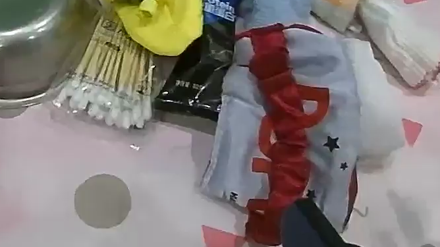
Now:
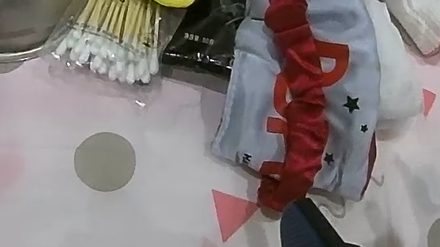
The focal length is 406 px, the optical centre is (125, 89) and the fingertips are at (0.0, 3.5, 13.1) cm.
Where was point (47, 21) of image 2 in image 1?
[49, 70]
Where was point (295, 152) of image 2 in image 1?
[278, 190]
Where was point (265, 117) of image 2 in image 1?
[251, 158]
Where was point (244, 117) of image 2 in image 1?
[230, 158]
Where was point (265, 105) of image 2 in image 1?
[250, 146]
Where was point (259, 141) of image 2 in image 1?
[244, 181]
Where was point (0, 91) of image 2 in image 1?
[5, 135]
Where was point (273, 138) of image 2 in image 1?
[258, 177]
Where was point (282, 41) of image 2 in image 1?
[266, 87]
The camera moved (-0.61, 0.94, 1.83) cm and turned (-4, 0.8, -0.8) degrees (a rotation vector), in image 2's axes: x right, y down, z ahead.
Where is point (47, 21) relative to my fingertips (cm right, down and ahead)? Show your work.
In image 1: (49, 70)
Lens distortion: too large to triangulate
Depth by eye ≈ 24.1 cm
Right of the camera = (x - centre x) · depth / focal length = (47 - 125) · 24.1 / 406 = -4.6 cm
Down from the camera = (y - centre y) · depth / focal length = (21 - 89) · 24.1 / 406 = -4.0 cm
Offset = (right, down, depth) - fingertips = (-4.6, -4.0, 24.1) - (0.0, 3.5, 13.1) = (-4.6, -7.5, 11.0) cm
Is that point where the fingertips would close? no
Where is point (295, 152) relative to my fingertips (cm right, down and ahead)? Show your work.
In image 1: (278, 190)
Lens distortion: large, but it mostly cancels out here
With the camera's turn undone = (278, 190) rotated by (4, -0.8, 0.8) degrees = (268, 162)
Disparity in x = 268 - 295 = -27 px
Pixels from centre = 268 - 125 = 143 px
Depth = (focal length · move right - pixels from centre · move ahead) / disparity = (406 · (-0.61) - 143 · 1.83) / (-27) = (-247.66 - 261.69) / (-27) = -509.35 / (-27) = 18.9 cm
Right of the camera ≈ 8.5 cm
Down from the camera ≈ 3.2 cm
Offset = (right, down, depth) - fingertips = (8.5, 3.2, 18.9) - (0.0, 3.5, 13.1) = (8.5, -0.3, 5.8) cm
Is that point where the fingertips would close? no
